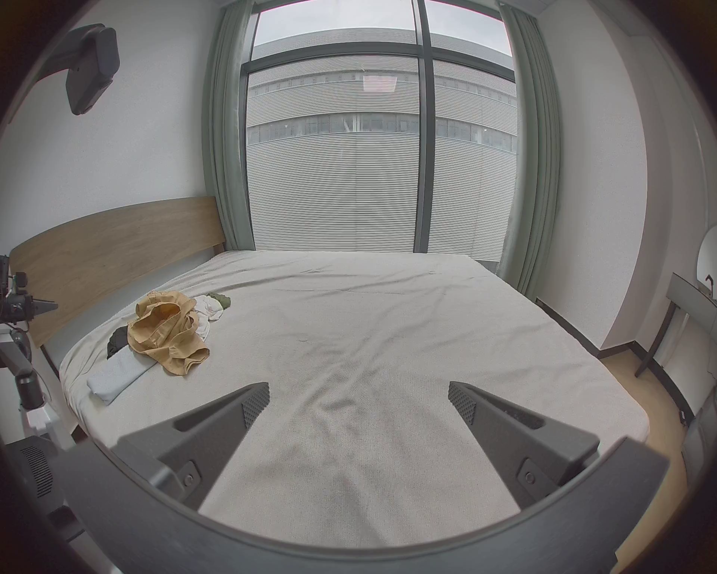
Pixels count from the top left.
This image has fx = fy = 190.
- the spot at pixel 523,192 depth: 1.06 m.
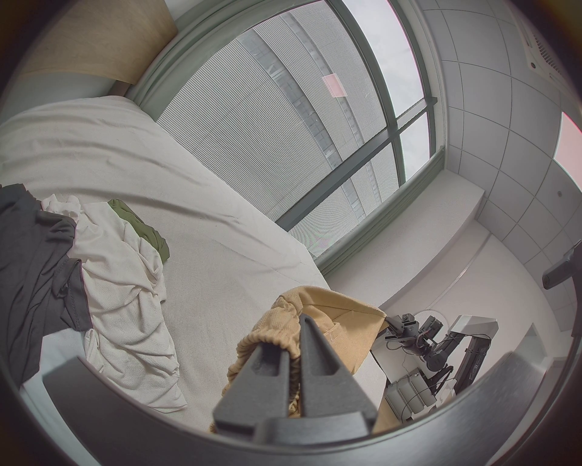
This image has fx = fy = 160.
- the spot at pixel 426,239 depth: 1.67 m.
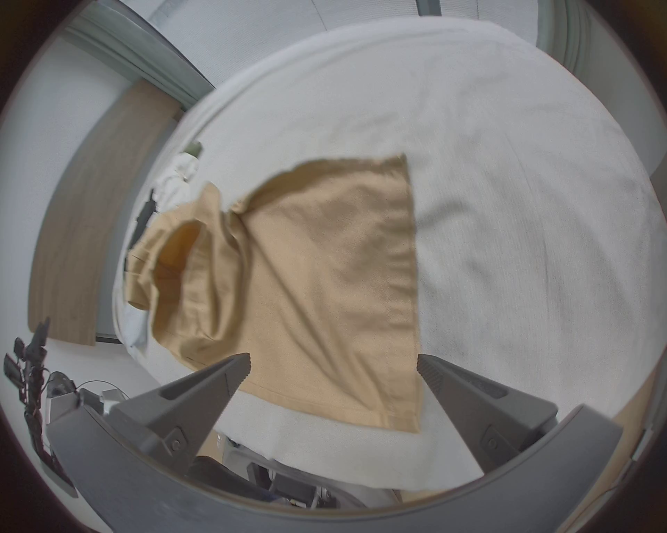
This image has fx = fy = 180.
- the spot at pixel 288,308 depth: 0.17 m.
